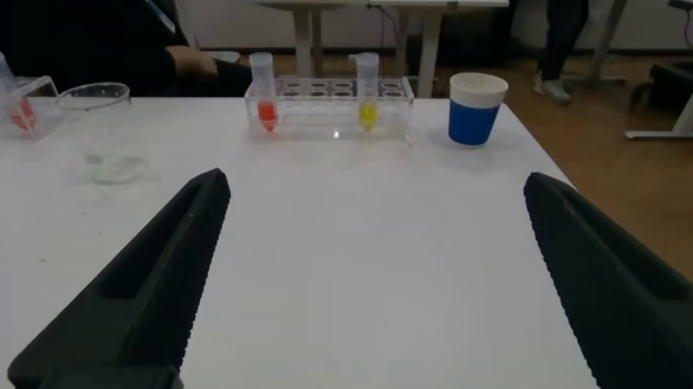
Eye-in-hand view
From where the picture was taken, the point at <641, 28> is about 3312 mm away.
Seen from the camera, the point at <182, 75> lies at a depth of 1000 mm.
From the viewpoint of this photo, the point at <544, 125> is 2267 mm away.
